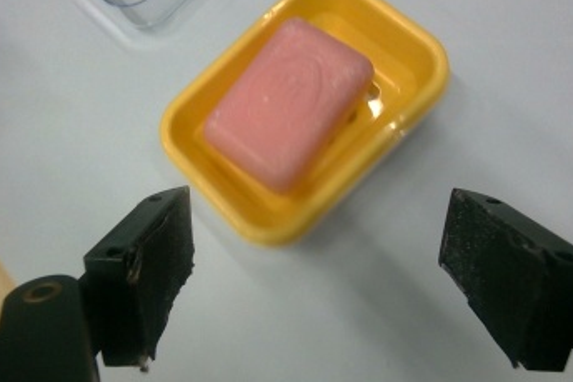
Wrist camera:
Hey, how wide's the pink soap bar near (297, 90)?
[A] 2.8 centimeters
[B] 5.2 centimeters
B

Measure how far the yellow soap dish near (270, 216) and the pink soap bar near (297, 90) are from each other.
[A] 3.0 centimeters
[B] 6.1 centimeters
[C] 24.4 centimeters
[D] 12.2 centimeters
B

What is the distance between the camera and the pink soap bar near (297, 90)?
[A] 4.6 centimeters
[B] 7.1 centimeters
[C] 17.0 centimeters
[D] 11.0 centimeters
C

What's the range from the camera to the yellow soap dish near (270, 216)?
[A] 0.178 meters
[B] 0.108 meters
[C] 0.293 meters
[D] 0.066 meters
A

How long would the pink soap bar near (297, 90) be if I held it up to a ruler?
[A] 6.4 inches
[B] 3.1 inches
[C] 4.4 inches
B

